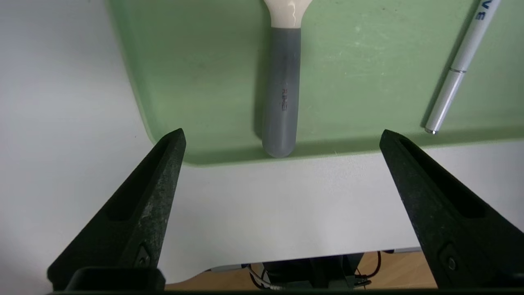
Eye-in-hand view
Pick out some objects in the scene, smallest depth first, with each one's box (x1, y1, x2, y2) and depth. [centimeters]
gray handled utensil: [262, 0, 312, 158]; 16.5 cm
green tray: [109, 0, 524, 165]; 16.9 cm
white pen: [425, 0, 501, 134]; 17.1 cm

